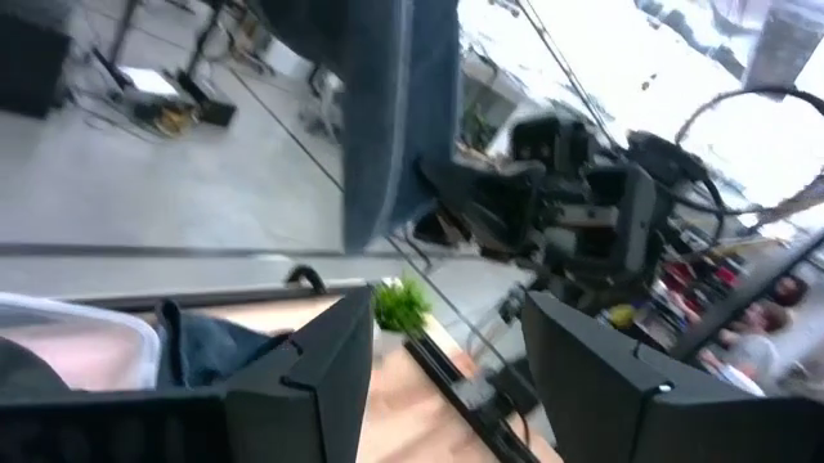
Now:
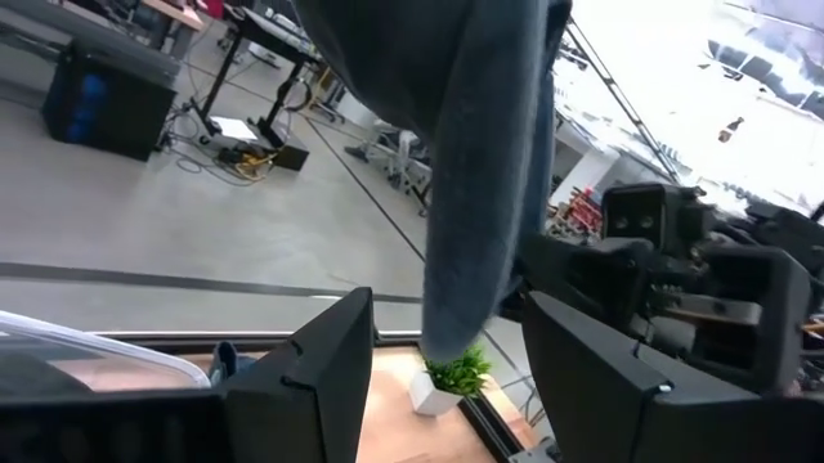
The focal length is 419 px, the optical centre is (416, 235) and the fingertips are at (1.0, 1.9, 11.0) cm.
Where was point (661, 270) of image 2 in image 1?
[552, 189]
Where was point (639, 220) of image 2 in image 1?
[540, 148]
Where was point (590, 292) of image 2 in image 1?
[495, 210]
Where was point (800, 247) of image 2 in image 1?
[660, 165]
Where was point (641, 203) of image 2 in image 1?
[541, 134]
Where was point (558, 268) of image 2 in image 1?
[467, 190]
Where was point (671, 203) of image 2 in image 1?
[564, 133]
